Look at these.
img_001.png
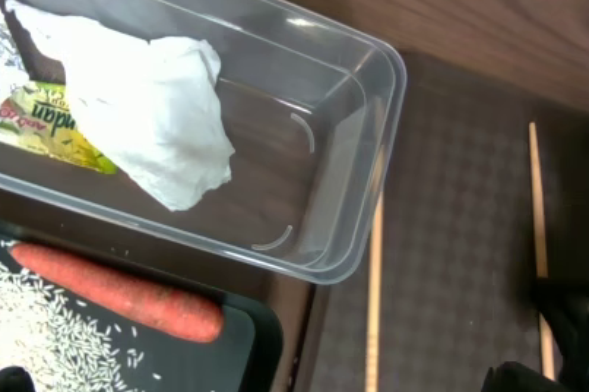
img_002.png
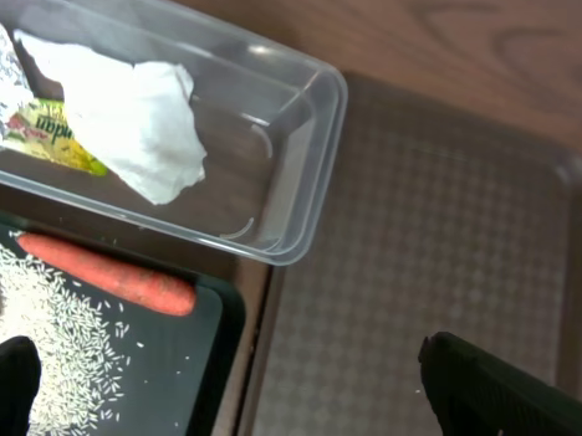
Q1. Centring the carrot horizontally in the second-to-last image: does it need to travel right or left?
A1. right

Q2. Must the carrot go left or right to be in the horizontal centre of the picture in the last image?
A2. right

